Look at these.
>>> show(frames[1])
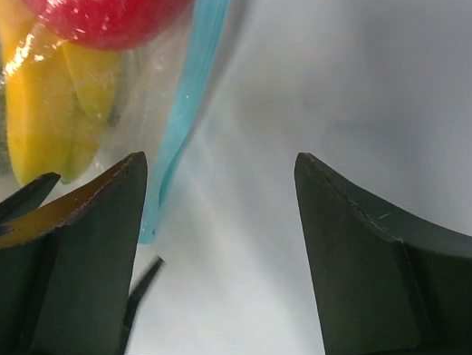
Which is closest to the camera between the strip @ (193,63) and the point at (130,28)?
The point at (130,28)

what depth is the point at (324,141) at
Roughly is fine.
18 cm

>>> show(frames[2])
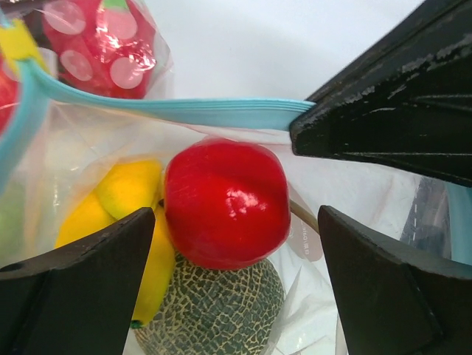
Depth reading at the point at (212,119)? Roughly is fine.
11 cm

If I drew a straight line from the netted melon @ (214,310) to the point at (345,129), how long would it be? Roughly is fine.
14 cm

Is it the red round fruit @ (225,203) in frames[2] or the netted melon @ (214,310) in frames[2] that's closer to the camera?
The red round fruit

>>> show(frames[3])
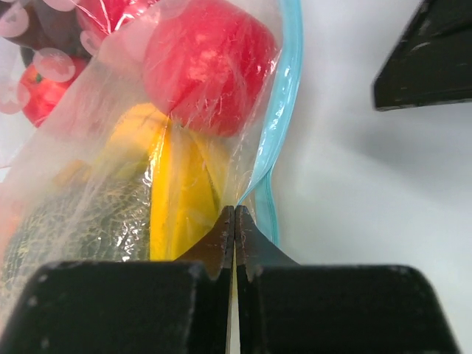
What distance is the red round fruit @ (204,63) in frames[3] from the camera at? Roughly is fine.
16 cm

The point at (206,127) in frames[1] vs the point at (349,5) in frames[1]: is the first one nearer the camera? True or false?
False

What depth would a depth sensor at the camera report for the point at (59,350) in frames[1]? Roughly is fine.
8 cm

